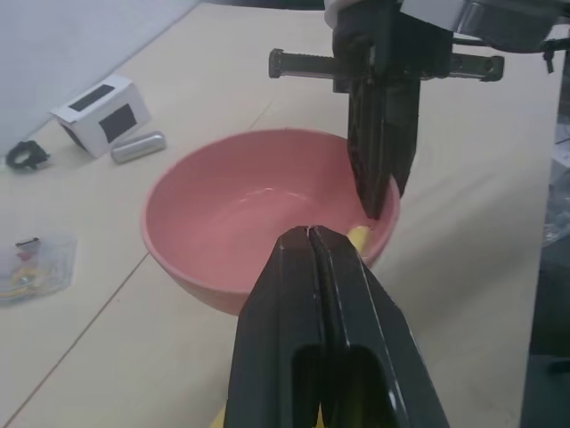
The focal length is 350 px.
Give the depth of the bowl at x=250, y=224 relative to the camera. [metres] 0.221 metres
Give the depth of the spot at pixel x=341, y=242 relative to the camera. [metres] 0.078 metres
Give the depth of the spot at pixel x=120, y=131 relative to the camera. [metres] 0.549 metres
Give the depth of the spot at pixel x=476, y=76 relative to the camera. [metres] 0.194 metres
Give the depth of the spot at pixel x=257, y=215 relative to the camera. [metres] 0.225 metres
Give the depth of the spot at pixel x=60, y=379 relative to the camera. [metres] 0.322 metres
